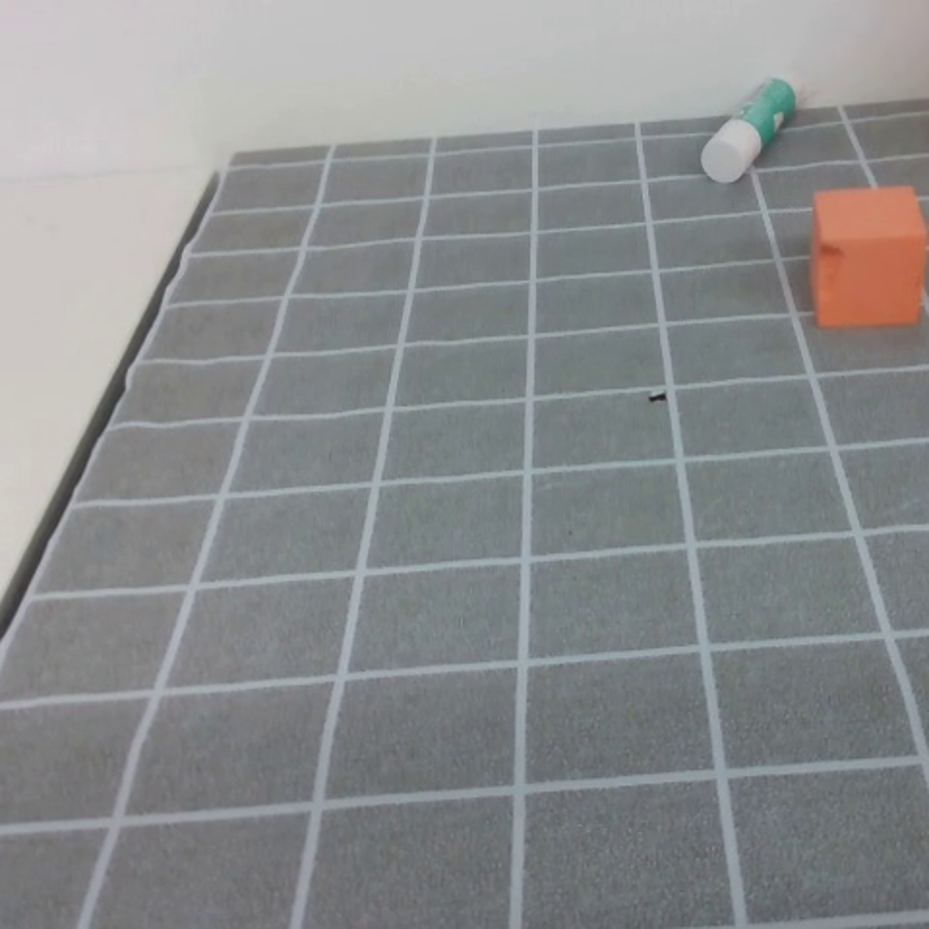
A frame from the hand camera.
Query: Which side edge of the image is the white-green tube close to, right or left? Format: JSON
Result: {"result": "right"}
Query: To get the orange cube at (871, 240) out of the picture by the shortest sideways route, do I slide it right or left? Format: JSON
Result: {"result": "right"}
